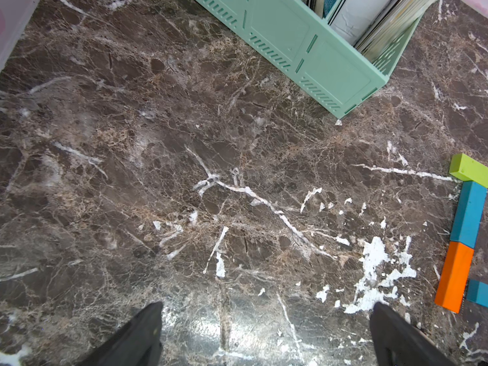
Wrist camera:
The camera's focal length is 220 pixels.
[request] Does reaching the teal body block near x=468, y=214 mean moving the hand left or right?
[reply] right
[request] Say whether the lime-green block near x=468, y=170 is less than 20 centimeters from the pincer tips.
[reply] nope
[request] Distance between end-effector fingertips and the orange block near x=455, y=270? No need to be exact.
[reply] approximately 34 centimeters
[request] How much more forward travel do the fingers need to be level with the teal body block near x=468, y=214? No need to be exact.
[reply] approximately 21 centimeters
